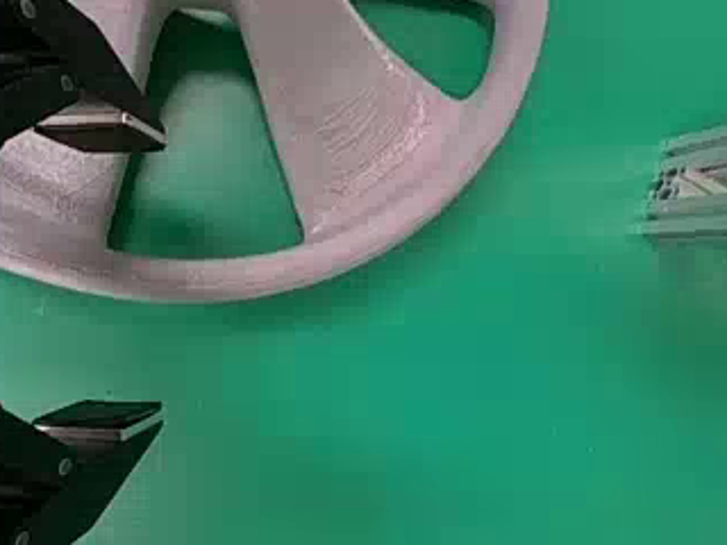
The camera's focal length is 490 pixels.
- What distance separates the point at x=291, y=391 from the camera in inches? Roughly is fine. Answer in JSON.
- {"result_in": 9}
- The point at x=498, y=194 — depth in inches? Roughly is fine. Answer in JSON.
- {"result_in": 10}
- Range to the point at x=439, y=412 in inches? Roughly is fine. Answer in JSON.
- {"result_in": 10}
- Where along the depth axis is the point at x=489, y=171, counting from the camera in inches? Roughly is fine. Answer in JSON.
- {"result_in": 10}
